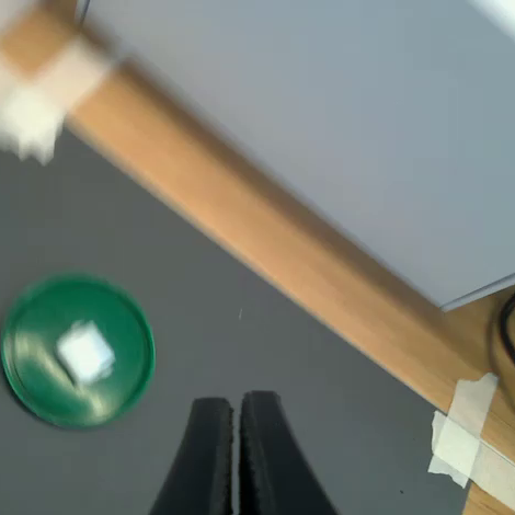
Would you mind estimating how wide the green lid is? Use centimetres. -> 8.6
